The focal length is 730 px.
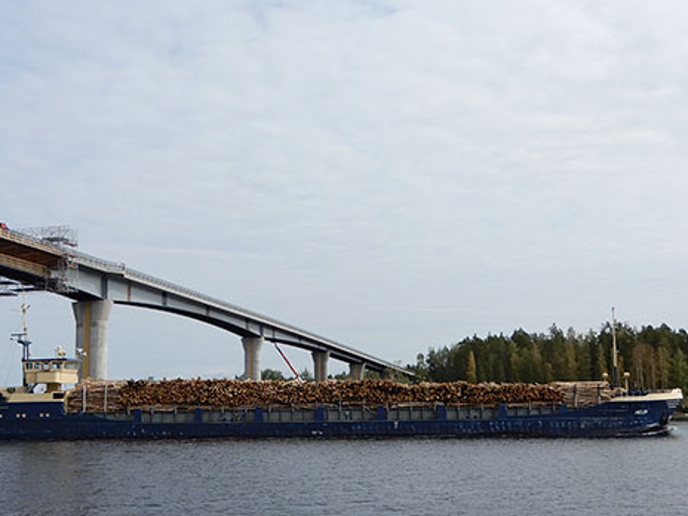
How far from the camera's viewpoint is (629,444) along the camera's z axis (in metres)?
64.3

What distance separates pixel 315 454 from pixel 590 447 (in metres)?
23.1

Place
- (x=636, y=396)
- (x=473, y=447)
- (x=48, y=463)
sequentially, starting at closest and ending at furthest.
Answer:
(x=48, y=463)
(x=473, y=447)
(x=636, y=396)

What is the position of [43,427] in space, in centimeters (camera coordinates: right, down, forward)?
(-3093, 1756, 7250)

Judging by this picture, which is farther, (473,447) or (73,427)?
(73,427)

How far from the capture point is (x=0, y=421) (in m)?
72.3

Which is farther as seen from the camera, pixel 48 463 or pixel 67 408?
pixel 67 408

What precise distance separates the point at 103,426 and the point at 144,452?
1944cm

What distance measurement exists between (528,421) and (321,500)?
47756 mm

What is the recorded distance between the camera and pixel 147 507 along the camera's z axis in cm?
2875

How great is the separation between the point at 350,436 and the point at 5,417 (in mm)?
35693

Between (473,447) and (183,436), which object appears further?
(183,436)

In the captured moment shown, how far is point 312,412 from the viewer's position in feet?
255

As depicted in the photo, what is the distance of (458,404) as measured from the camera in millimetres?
78576

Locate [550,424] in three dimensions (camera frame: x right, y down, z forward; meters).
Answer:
(20.40, 16.71, 73.17)

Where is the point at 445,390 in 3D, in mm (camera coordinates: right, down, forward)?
(10978, 14632, 79908)

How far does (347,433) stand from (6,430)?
35.1m

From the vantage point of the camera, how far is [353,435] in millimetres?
75023

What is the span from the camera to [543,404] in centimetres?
7550

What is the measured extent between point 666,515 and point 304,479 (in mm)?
17750

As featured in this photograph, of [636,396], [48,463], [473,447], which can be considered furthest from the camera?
[636,396]

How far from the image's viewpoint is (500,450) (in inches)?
2285

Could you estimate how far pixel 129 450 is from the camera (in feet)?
197
